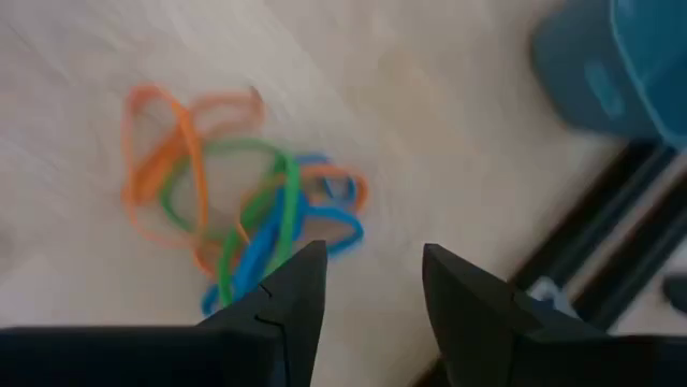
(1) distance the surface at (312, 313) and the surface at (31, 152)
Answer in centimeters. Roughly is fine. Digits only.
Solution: 16
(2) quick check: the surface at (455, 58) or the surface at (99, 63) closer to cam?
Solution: surface at (99, 63)
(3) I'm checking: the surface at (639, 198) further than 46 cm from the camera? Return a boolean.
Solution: False
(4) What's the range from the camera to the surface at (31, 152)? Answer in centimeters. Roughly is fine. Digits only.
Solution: 15
